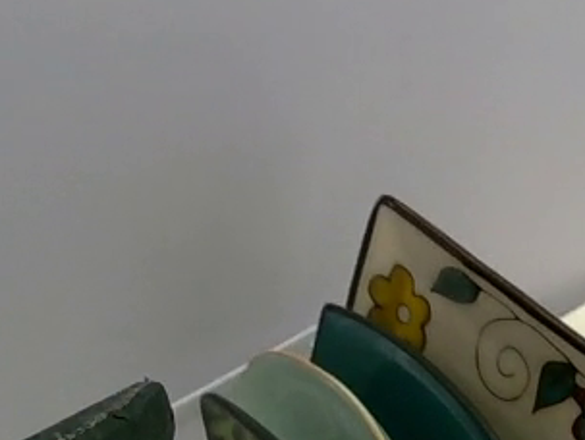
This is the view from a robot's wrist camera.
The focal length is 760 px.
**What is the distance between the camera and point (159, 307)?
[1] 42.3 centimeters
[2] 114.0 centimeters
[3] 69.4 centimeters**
1

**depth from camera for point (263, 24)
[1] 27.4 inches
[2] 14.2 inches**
2

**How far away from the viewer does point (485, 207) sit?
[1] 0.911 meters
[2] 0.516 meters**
2

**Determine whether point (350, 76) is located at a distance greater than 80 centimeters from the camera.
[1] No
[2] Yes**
1

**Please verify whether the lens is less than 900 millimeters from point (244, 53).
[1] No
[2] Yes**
2

